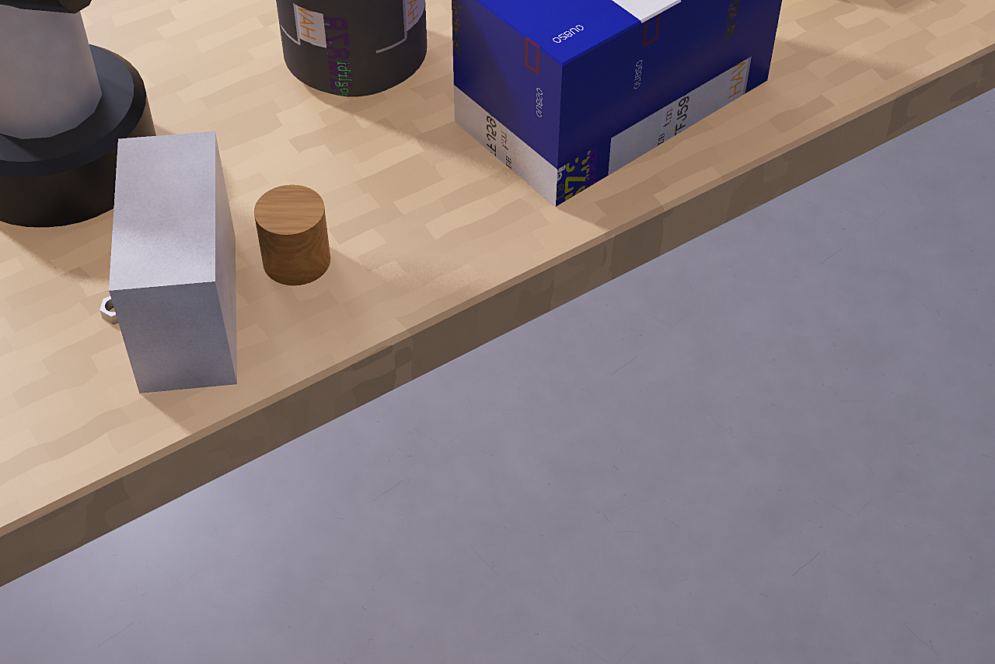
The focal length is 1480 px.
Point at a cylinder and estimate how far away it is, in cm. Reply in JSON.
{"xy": [292, 235], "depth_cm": 53.9}
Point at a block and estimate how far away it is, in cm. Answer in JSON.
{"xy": [174, 262], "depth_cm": 49.3}
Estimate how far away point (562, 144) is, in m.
0.562
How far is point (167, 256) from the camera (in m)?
0.494
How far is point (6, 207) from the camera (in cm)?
56.7
